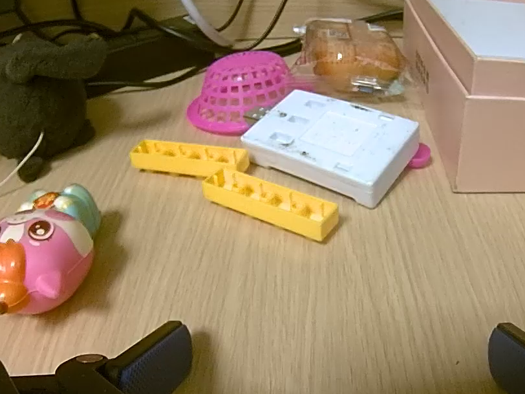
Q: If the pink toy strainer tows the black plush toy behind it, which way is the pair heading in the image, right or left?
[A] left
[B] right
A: [B]
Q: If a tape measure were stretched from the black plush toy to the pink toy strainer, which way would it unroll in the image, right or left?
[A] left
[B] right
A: [B]
